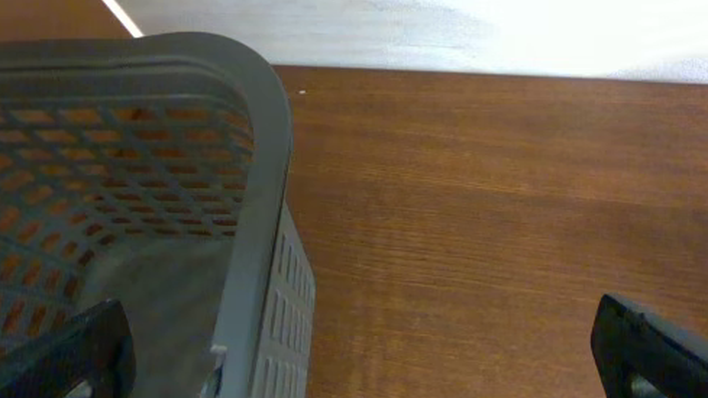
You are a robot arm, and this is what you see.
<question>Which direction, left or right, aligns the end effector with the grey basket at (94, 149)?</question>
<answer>Left.</answer>
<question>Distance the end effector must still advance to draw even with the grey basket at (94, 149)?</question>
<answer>9.7 inches.</answer>
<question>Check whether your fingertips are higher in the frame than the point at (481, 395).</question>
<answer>Yes.</answer>
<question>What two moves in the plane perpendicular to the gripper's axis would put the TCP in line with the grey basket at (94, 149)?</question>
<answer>Left: 8.0 inches / down: 3.0 inches.</answer>
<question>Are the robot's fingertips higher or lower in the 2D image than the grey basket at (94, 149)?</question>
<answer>Lower.</answer>
